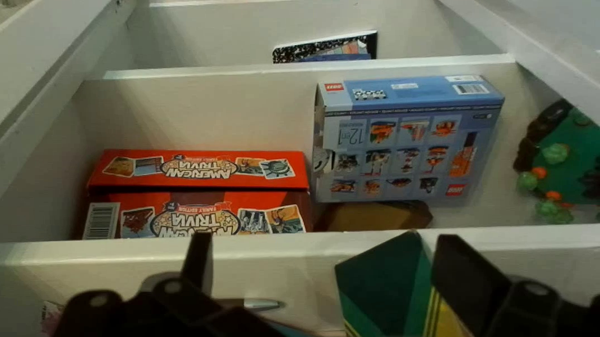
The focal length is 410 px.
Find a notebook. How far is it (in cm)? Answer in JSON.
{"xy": [330, 47], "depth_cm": 72.2}
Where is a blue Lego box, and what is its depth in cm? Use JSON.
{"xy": [407, 143], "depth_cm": 46.1}
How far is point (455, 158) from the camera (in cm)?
47.5
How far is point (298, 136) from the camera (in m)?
0.525
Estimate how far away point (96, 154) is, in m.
0.538
